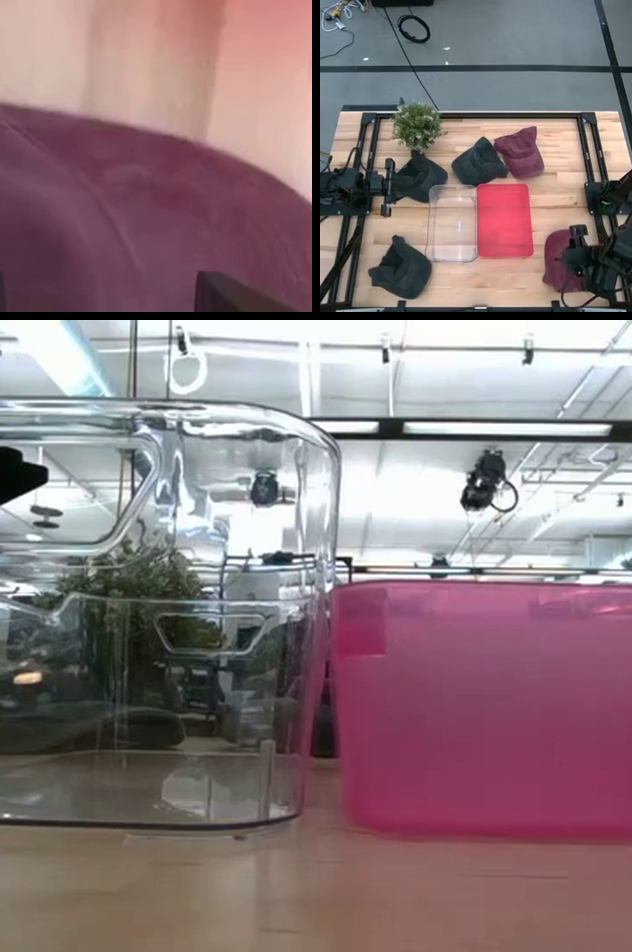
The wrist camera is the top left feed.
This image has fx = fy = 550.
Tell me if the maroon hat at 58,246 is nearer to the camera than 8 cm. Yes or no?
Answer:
No.
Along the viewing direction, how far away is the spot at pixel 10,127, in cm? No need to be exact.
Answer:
17
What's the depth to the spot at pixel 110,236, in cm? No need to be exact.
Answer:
17
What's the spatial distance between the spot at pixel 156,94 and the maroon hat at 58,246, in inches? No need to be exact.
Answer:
3
